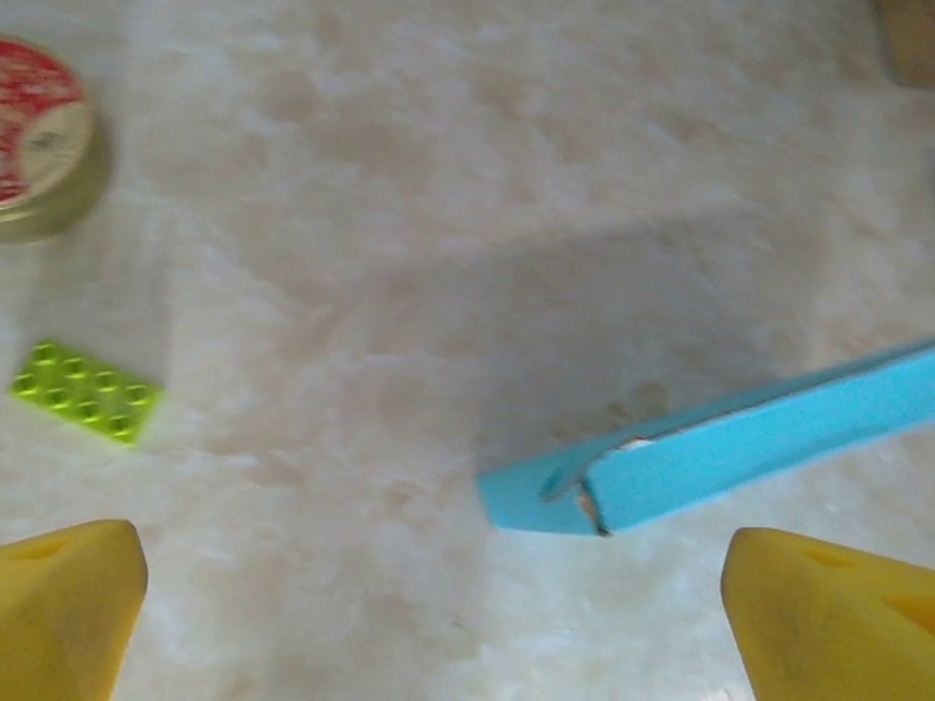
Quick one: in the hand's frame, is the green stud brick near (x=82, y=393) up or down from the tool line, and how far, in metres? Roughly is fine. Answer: Move 0.08m down.
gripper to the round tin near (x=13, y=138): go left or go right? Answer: Left, that's it.
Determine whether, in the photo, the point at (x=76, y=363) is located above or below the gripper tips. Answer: The point at (x=76, y=363) appears above the gripper tips in the photo.
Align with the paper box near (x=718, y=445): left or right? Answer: Right, judging by the image.
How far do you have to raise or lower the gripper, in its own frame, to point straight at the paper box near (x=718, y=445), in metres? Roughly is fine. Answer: Move the gripper 0.05m down.
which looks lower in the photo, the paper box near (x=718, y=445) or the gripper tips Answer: In the photo, the gripper tips appear lower than the paper box near (x=718, y=445).
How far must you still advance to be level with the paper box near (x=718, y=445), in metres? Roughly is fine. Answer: 0.10m ahead.
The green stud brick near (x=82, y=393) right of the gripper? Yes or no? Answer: no
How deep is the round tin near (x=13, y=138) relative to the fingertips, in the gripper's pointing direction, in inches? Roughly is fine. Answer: Still 9in.
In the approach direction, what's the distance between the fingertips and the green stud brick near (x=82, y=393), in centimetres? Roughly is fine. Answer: 18cm from the fingertips.
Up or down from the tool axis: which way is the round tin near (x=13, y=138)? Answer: Shift up.
